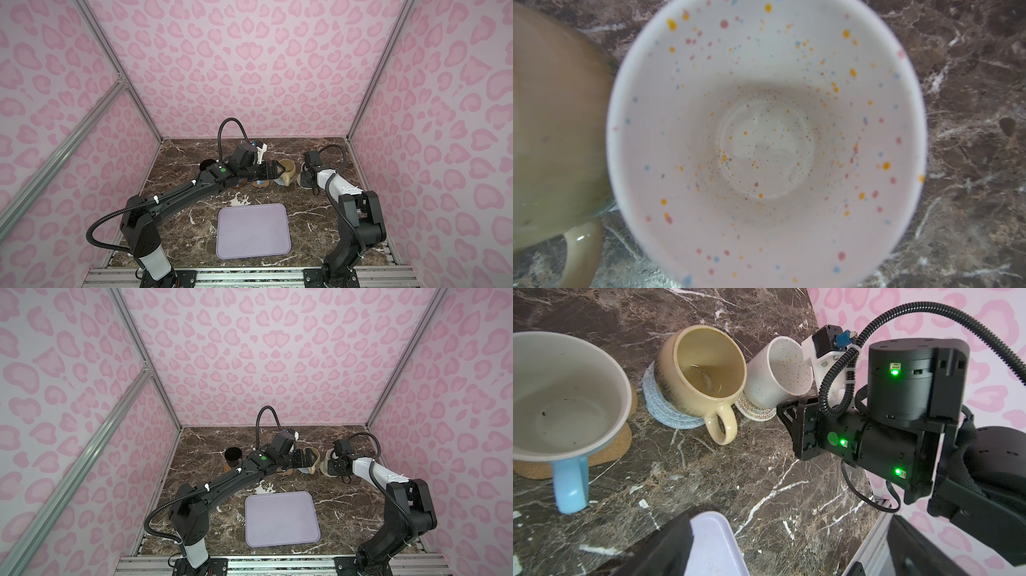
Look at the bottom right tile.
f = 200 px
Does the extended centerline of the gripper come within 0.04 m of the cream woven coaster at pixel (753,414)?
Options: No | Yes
No
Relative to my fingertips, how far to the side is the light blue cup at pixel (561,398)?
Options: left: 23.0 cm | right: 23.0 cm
left: 23.0 cm
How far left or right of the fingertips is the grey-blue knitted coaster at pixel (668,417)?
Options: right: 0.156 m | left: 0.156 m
left: 0.156 m
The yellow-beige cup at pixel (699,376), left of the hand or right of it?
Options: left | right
left
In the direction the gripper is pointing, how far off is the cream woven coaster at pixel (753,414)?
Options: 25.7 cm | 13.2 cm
25.7 cm
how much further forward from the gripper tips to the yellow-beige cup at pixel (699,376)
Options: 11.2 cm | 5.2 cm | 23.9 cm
23.9 cm
